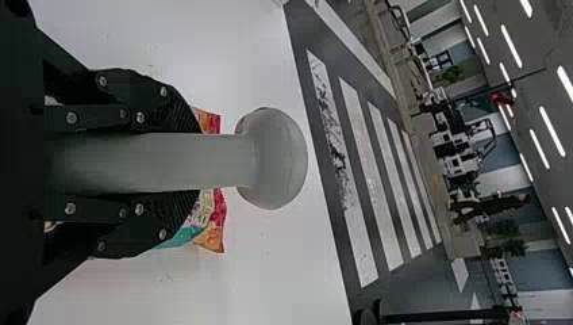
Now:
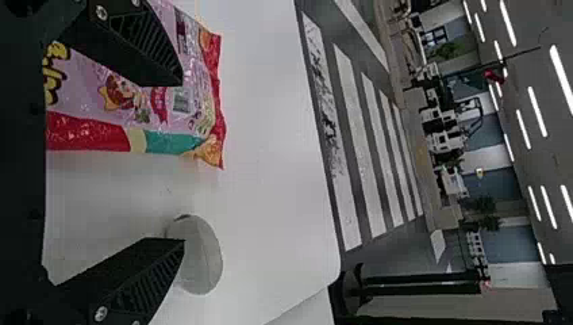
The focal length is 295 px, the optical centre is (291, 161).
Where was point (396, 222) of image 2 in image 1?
[413, 253]
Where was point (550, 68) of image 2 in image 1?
[560, 89]
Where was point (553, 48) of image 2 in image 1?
[560, 69]
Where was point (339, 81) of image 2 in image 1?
[346, 113]
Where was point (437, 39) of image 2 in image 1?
[441, 64]
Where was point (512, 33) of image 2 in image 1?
[517, 55]
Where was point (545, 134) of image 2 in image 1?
[563, 153]
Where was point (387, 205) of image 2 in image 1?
[402, 234]
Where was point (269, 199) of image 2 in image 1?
[273, 269]
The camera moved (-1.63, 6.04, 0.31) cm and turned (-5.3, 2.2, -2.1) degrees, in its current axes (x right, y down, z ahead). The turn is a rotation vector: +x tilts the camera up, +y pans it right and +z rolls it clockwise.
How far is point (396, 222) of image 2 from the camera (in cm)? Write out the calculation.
Match in image 1: (413, 253)
Lens distortion: small
Without the rotation = (413, 253) rotated by (5.3, -2.2, 2.1) degrees = (394, 227)
Shift in y = 227 − 222 = 5 px, too small to triangulate
Depth ≈ 396.7 cm
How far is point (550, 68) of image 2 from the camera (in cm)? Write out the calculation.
Match in image 1: (560, 89)
Lens distortion: small
Without the rotation = (560, 89) rotated by (5.3, -2.2, 2.1) degrees = (549, 72)
Shift in y = 72 − 68 = 4 px, too small to triangulate
Depth ≈ 539.1 cm
